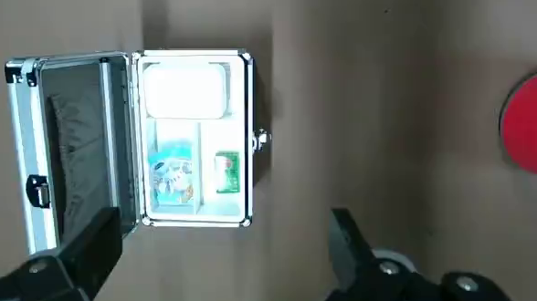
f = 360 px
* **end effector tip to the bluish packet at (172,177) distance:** 15.6 inches
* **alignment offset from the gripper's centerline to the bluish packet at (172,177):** left 4.3 inches, down 4.5 inches
